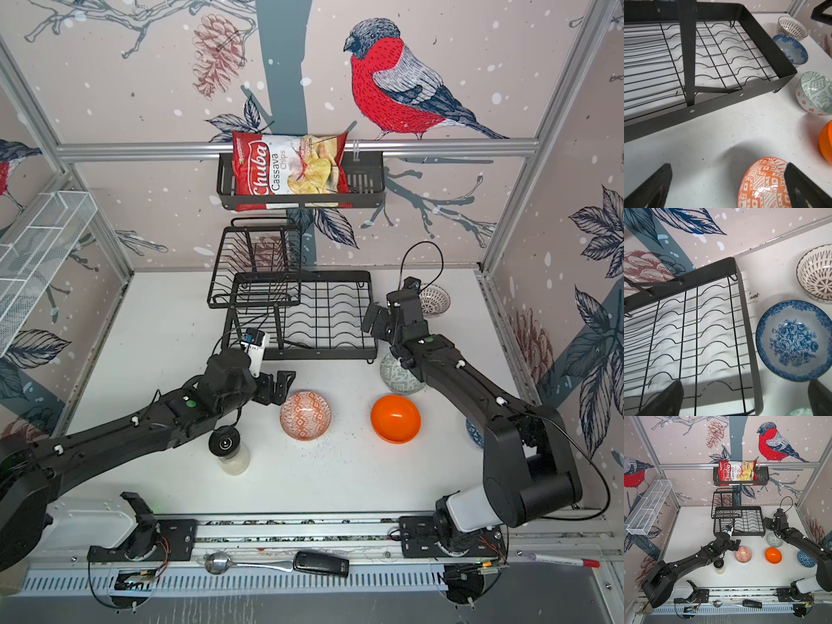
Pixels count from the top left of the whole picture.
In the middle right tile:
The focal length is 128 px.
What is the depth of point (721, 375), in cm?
25.7
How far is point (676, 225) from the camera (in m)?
0.337
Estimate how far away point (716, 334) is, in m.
0.295
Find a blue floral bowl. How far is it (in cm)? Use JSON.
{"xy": [797, 340], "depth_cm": 23.7}
